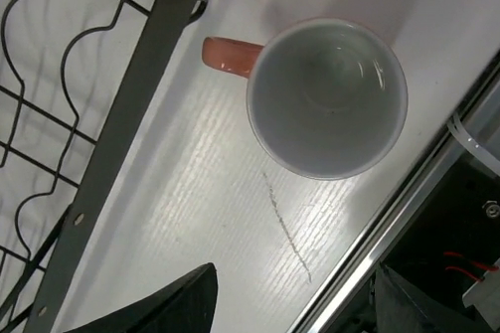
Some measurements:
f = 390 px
(1) How far is the mug seen at column 327, row 94 laterally from where the fingertips are, in millimetres? A rough figure will do. Answer in JSON. Count left as positive.
Solution: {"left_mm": -16}
(2) tcp to the mug seen at column 327, row 94 along the approach axis, how far
Use millimetres. A rough figure will do. Answer in JSON.
Solution: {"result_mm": 141}
(3) Which way must you shift to be aligned with the dish rack seen at column 32, row 252: left or right? Answer in JSON.
Solution: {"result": "left"}
